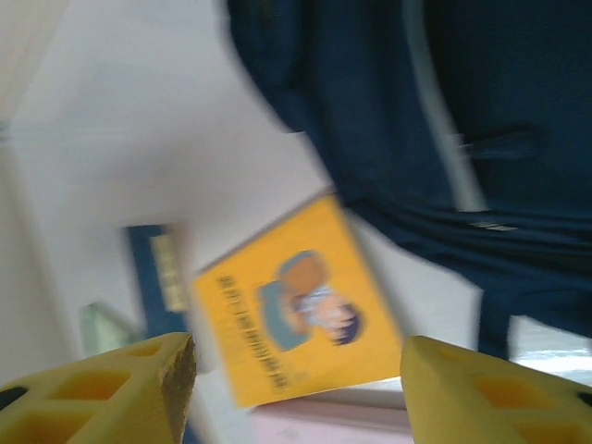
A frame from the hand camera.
> What's the camera depth reading for point <52, 362>?
(A) 36.0 cm (B) 71.1 cm (C) 278.0 cm (D) 140.6 cm
B
> From this vantage point, how far off is point <463, 414>?
(A) 13.4 cm (B) 6.2 cm (C) 2.9 cm (D) 28.7 cm
B
> Going by depth from the camera, is point <583, 242> the nearer one relative to point <137, 104>?
(A) No (B) Yes
B
> camera to point <536, 241> longer than camera to point <187, 134>?
(A) Yes (B) No
B
> From where this photo was taken, how far away is point <216, 339>?
(A) 83.0 cm (B) 38.9 cm (C) 18.3 cm (D) 177.0 cm
B
> Distance of point <216, 339> relative to point <536, 241>?
(A) 17.2 cm (B) 31.5 cm
B
> Estimate the true distance between point <187, 134> and point <463, 414>.
(A) 36.9 cm (B) 60.6 cm (C) 22.5 cm
A
